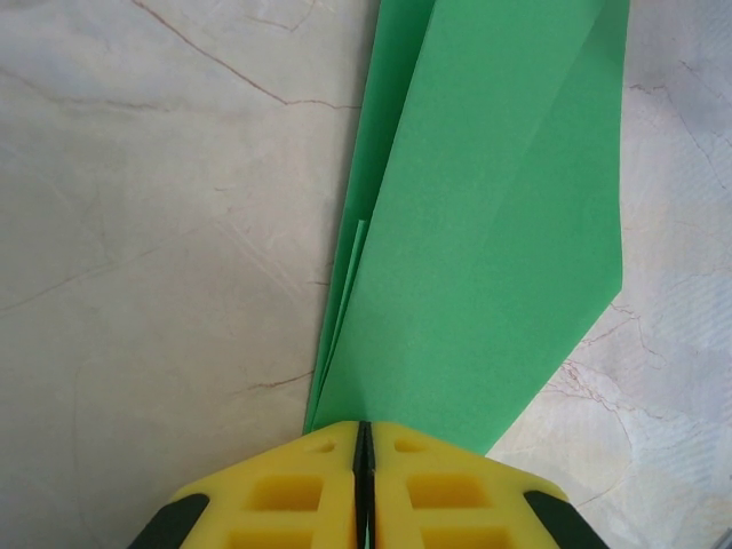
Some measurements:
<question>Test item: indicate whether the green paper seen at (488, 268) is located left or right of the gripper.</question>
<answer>right</answer>
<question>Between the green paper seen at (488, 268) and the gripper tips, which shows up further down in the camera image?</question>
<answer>the gripper tips</answer>
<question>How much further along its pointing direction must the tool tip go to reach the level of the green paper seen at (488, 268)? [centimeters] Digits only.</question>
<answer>3.3</answer>
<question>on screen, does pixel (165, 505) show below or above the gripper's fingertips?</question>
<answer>below</answer>
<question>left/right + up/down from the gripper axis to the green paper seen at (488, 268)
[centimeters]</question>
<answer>right 3.1 and up 2.5</answer>
